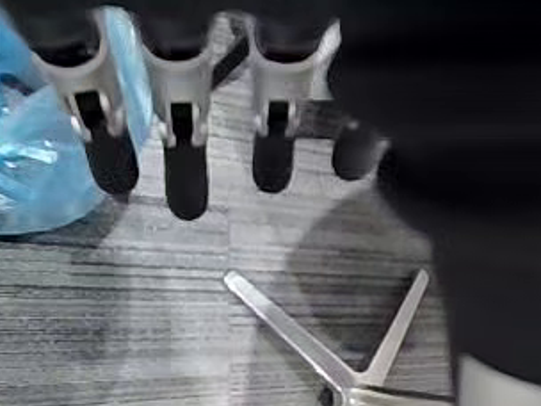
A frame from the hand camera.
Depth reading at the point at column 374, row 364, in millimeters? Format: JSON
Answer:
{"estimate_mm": 692}
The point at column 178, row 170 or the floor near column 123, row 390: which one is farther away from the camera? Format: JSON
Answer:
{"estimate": "floor near column 123, row 390"}
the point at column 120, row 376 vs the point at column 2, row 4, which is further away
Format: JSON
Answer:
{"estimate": "point at column 120, row 376"}
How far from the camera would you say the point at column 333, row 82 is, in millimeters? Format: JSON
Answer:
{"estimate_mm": 66}
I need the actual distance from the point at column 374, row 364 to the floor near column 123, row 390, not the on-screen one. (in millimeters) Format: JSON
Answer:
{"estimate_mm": 327}
